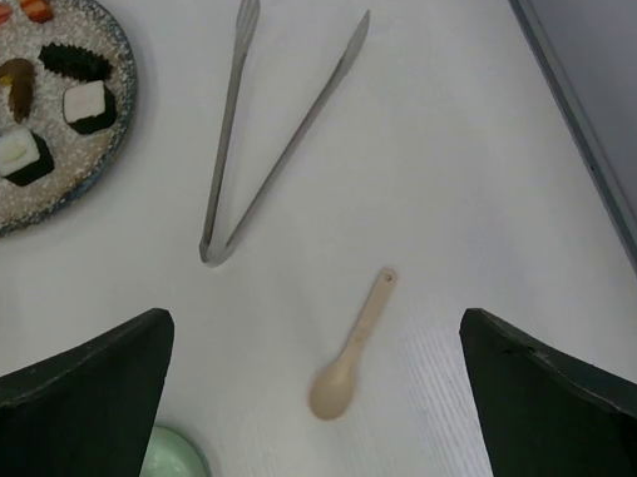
What's the spatial distance between the point at (x=567, y=40) and the small wooden spoon located at (x=346, y=361)? Reply in plain English.

Roughly 37 centimetres in a straight line.

Under 30 centimetres from the camera, the small wooden spoon located at (x=346, y=361)?

No

What distance separates the point at (x=154, y=239) from the camera? Reply in plain English.

44 centimetres.

what's the real distance the point at (x=475, y=103) to the point at (x=455, y=248)
Reply in plain English.

I get 14 centimetres.

